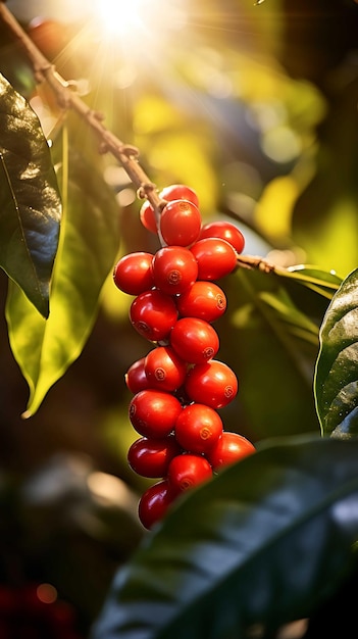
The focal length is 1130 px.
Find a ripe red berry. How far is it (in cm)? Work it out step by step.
Pixel: (154, 412)
Opposite edges: (129, 411), (179, 413)
Span in pixels = sqrt((179 - 129)^2 + (413 - 411)^2) = 50 px
Real span: about 1.4 cm
Depth = focal length * real span / span in pixels = 1130 * 1.4 / 50 = 31.6 cm
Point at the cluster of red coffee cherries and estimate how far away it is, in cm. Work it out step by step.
Pixel: (181, 350)
Opposite edges: (159, 519), (184, 185)
Span in pixels = sqrt((184 - 159)^2 + (519 - 185)^2) = 335 px
Real span: about 9.5 cm
Depth = focal length * real span / span in pixels = 1130 * 9.5 / 335 = 32.0 cm
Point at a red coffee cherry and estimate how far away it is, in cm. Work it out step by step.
Pixel: (152, 455)
Opposite edges: (130, 463), (180, 446)
Span in pixels = sqrt((180 - 130)^2 + (463 - 446)^2) = 53 px
Real span: about 1.5 cm
Depth = focal length * real span / span in pixels = 1130 * 1.5 / 53 = 32.0 cm
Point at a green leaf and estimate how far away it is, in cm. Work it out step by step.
Pixel: (67, 285)
Opposite edges: (24, 415), (102, 179)
Span in pixels = sqrt((102 - 24)^2 + (415 - 179)^2) = 249 px
Real span: about 9.1 cm
Depth = focal length * real span / span in pixels = 1130 * 9.1 / 249 = 41.3 cm
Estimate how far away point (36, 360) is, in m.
0.395
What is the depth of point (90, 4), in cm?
49.9
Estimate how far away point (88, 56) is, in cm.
48.8
